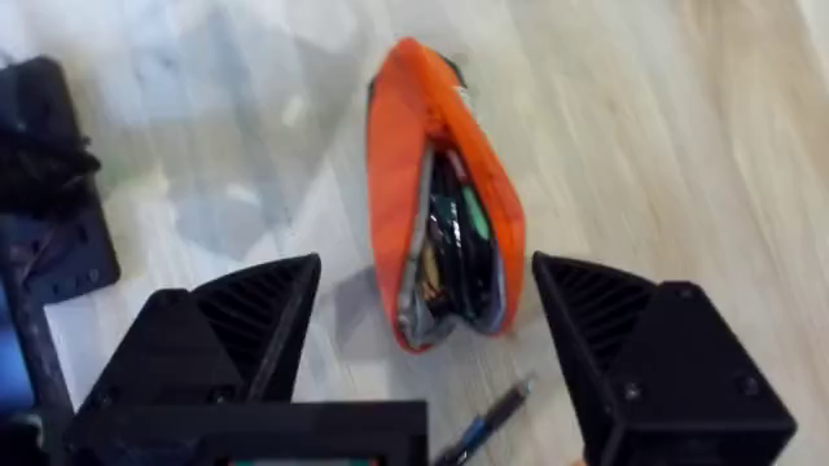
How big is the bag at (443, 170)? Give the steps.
True span ~ 20.6 cm
Edges: (437, 53), (453, 327)
Span in pixels = sqrt((453 - 437)**2 + (327 - 53)**2) = 274 px
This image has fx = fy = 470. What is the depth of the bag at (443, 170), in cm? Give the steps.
Distance from the camera = focal length * true span / span in pixels = 470 * 20.6 / 274 = 35.3 cm
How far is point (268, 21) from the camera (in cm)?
40.5
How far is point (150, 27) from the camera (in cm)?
40.8
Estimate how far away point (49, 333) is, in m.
0.398
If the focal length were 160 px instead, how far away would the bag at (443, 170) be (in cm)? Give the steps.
Distance from the camera = focal length * true span / span in pixels = 160 * 20.6 / 274 = 12.0 cm
